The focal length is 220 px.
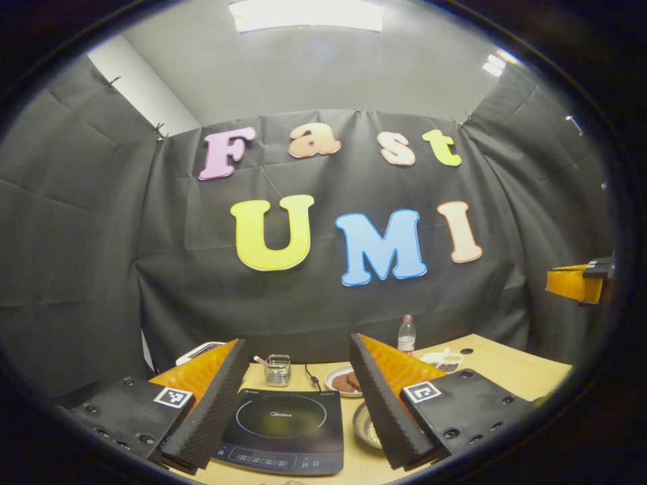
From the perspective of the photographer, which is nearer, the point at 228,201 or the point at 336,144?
the point at 228,201

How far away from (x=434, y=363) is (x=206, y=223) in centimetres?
115.6

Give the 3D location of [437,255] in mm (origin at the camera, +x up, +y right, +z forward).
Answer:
(-64, 523, 889)

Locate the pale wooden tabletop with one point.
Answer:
(507, 367)

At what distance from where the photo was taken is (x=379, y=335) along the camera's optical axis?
31.58 inches

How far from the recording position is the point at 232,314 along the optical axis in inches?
31.04

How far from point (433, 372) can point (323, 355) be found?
833mm

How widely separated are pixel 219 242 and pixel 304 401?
0.768 m

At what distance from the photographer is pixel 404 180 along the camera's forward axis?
998 millimetres

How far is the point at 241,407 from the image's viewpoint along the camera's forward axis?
0.367m

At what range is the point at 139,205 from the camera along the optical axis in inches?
32.77

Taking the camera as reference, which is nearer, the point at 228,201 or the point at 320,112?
the point at 228,201

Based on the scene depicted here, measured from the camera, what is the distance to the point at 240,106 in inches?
88.38

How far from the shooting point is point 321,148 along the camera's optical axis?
1.028m

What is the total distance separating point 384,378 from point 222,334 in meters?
0.897

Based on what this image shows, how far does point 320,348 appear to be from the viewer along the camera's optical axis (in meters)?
0.785

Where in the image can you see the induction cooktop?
[284, 431]

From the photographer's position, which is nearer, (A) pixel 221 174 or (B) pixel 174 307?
(B) pixel 174 307

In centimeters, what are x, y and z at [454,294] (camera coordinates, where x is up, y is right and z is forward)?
(-25.8, 61.3, 83.5)
